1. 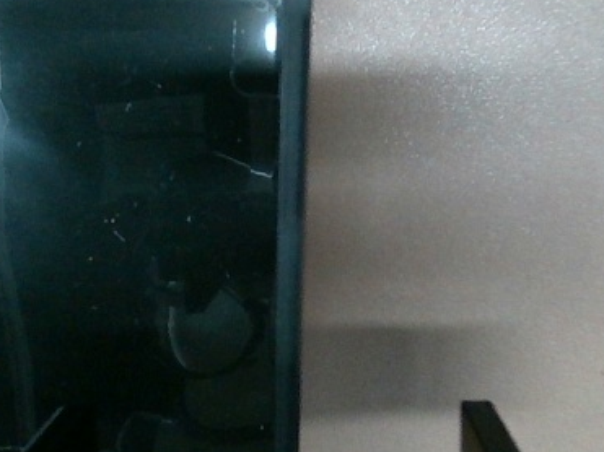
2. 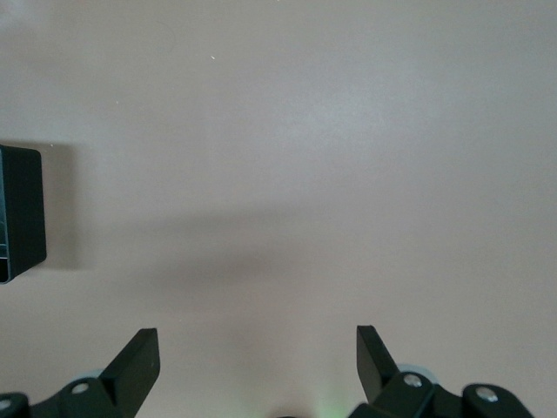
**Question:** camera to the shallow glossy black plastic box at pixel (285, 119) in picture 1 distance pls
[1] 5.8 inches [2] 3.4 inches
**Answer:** [2] 3.4 inches

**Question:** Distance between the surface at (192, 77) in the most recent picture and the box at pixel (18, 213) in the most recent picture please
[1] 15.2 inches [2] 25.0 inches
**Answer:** [1] 15.2 inches

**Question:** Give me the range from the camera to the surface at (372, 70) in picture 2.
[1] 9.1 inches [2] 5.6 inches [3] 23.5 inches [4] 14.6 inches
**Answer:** [3] 23.5 inches

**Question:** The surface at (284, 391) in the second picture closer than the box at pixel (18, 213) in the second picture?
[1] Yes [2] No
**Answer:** [2] No

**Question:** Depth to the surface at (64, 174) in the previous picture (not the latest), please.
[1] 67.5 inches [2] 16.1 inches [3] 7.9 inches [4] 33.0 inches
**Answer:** [3] 7.9 inches

